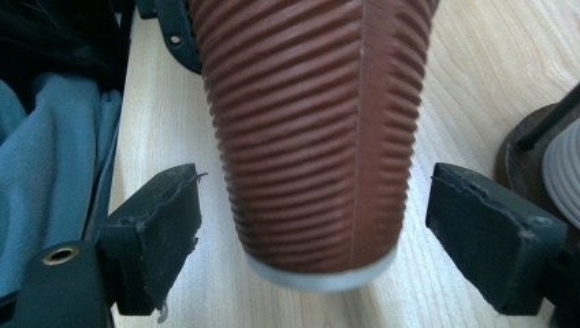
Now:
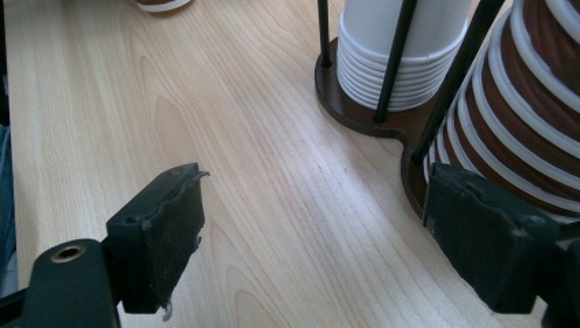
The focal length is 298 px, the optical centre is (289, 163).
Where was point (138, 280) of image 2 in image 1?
on the gripper
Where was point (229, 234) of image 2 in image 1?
out of view
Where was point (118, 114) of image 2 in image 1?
hidden
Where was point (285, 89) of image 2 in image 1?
[450, 158]
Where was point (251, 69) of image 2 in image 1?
hidden
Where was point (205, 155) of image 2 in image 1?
hidden
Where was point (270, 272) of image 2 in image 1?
out of view
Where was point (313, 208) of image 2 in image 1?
out of view
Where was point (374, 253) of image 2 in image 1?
out of view
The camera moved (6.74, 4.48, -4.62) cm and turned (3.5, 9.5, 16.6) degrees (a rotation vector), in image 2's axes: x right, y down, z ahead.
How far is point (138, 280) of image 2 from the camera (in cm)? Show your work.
Match in image 1: it moves with the camera, so can't triangulate
Depth ≈ 6.5 cm
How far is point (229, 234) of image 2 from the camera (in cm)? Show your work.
Match in image 1: out of view, so can't triangulate
Depth ≈ 18.9 cm
